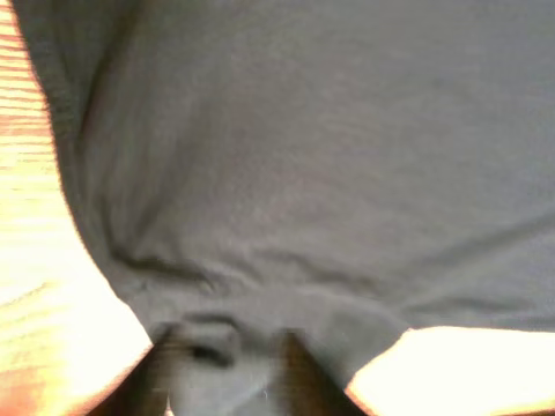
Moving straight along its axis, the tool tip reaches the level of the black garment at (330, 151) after 4.2 inches.
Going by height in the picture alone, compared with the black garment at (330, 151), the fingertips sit lower.
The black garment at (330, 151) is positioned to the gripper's right.
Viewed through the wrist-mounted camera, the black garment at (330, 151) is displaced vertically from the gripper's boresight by 0.7 inches up.
